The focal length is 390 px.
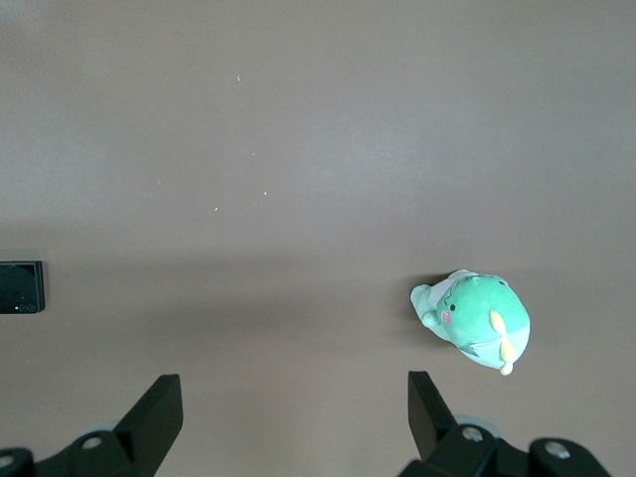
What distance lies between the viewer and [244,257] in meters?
0.616

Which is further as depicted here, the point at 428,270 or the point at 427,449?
the point at 428,270

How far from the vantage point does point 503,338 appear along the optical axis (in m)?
0.439

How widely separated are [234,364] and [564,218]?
1.926 feet

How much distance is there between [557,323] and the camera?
63.1cm

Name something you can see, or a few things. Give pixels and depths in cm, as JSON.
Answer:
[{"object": "phone", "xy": [20, 286], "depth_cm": 60.4}]

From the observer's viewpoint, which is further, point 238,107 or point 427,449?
point 238,107

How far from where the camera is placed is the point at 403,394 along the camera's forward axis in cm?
64.3

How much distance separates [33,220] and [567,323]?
884 millimetres

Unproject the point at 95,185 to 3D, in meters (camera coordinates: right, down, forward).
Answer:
(-0.353, -0.086, 0.601)

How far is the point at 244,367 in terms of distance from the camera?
2.088 feet

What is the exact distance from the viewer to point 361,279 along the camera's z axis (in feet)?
2.037

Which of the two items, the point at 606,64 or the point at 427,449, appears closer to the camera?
the point at 427,449

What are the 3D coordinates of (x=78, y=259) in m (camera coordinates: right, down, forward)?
(-0.390, 0.032, 0.614)

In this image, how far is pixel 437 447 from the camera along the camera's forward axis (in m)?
0.105

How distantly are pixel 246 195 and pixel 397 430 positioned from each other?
468 mm

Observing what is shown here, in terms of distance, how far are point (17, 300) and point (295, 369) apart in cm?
45.9

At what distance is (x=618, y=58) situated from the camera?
0.583m
